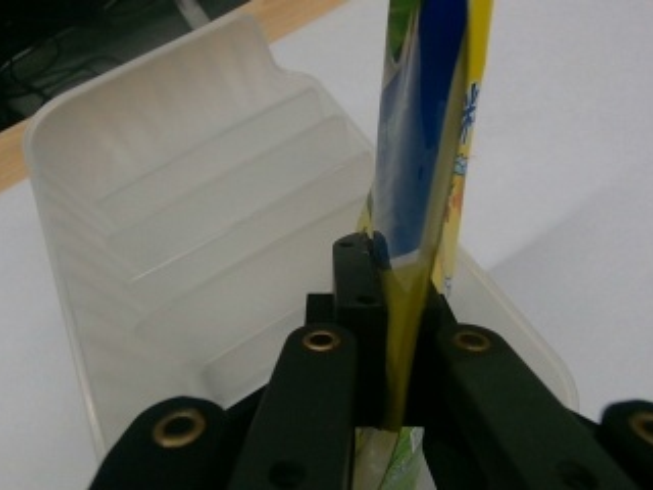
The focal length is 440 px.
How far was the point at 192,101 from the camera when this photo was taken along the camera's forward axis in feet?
0.779

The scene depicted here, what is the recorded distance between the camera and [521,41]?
309mm

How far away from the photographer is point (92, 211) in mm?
214

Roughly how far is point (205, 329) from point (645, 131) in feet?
0.906

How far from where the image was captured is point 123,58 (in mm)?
1441

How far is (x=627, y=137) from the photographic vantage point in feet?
0.849

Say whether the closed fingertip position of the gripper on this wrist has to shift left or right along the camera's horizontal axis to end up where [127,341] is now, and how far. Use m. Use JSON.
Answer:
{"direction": "left", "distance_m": 0.088}

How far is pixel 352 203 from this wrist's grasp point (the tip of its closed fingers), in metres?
0.155

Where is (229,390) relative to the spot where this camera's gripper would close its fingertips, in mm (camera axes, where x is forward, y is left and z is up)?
(106, 58, -65)

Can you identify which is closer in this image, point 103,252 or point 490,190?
point 103,252

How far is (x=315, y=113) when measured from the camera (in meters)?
0.275

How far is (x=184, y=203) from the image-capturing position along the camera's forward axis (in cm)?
24.2

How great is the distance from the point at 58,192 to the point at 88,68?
1.519m

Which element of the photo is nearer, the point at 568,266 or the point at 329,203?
the point at 568,266

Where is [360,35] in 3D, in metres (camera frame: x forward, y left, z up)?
(0.337, -0.026, 0.160)

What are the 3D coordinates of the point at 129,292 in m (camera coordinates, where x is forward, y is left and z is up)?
(0.201, 0.089, -0.022)

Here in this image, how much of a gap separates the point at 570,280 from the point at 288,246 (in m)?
0.150

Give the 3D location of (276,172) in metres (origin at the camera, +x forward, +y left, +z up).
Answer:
(0.270, 0.030, 0.044)

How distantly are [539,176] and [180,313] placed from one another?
213mm

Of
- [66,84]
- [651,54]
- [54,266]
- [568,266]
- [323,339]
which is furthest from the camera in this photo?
[66,84]

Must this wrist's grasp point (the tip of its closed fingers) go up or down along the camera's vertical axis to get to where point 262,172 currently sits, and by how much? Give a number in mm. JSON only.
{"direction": "up", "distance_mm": 51}

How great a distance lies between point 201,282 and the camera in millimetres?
238

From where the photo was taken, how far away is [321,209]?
0.265 metres

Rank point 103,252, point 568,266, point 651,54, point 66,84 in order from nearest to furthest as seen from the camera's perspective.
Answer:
point 103,252
point 568,266
point 651,54
point 66,84

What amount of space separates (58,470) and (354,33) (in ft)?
1.106

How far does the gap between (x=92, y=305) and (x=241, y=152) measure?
128mm

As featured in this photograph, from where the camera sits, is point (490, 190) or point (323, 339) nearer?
point (323, 339)
